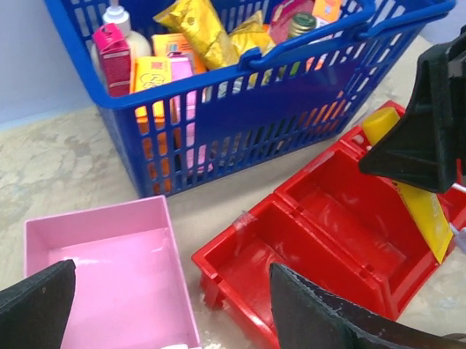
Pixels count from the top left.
Left or right: which way must the jaws travel to line up with the pink box at (132, 328)?
Answer: For the pink box at (132, 328), it's left.
At what distance from the camera does the pink box at (132, 328) appear?
Answer: I'd estimate 368 mm.
